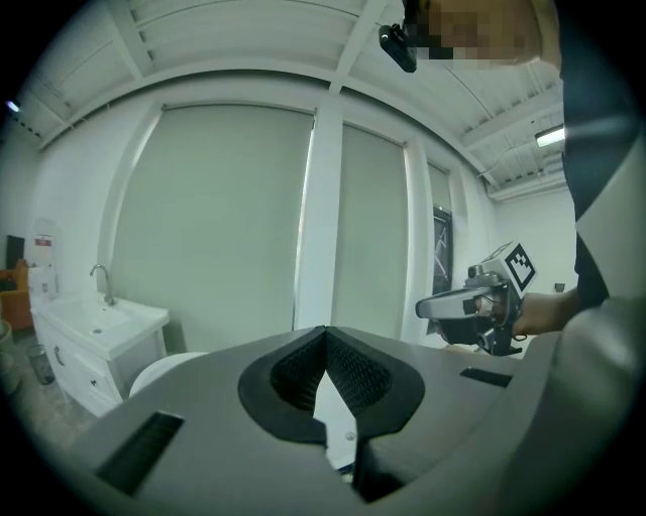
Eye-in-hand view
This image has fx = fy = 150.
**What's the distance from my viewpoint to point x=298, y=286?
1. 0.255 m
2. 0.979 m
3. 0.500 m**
2

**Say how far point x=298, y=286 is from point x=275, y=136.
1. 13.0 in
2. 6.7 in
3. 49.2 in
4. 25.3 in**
3

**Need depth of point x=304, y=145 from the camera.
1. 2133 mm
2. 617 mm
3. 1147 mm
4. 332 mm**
3

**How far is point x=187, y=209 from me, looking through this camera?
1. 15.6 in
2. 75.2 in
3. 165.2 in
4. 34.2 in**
4

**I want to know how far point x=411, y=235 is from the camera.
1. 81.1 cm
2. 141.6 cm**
2

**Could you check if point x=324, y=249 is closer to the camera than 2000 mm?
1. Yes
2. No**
1

